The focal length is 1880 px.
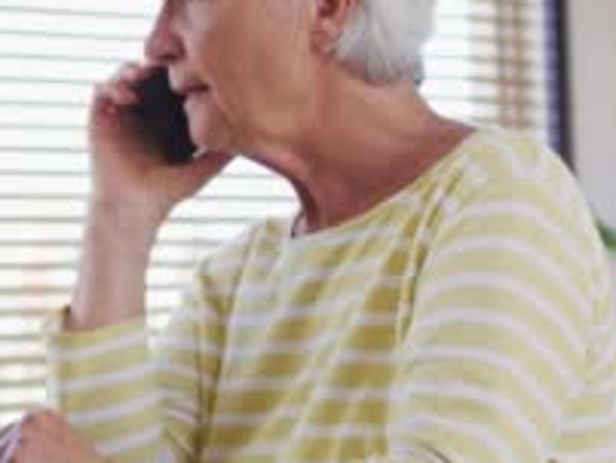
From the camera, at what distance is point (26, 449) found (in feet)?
4.40

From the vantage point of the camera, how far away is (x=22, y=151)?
10.3 feet

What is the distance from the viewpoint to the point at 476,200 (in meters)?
1.52

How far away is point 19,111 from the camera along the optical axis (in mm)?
3148

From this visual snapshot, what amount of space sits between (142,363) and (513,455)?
1.57ft

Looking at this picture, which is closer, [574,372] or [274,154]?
[574,372]

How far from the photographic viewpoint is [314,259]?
173 cm

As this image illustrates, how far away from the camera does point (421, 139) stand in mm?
1730

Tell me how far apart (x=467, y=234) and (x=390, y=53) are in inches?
12.2

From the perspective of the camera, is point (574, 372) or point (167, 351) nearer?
point (574, 372)

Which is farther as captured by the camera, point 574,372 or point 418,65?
point 418,65

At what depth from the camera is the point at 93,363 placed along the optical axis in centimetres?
173

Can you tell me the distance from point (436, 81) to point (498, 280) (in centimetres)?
229

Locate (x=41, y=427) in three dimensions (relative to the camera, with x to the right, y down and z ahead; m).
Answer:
(-0.19, 0.14, 1.35)

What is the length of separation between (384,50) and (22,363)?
156 cm

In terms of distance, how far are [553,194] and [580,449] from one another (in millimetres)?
214

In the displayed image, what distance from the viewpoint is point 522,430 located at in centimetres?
139

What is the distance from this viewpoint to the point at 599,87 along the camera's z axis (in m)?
3.80

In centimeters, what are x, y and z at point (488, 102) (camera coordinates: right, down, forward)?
(36, -26, 376)

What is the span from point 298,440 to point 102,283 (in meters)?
0.28

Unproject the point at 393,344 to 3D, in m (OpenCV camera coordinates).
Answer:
(0.07, 0.10, 1.61)
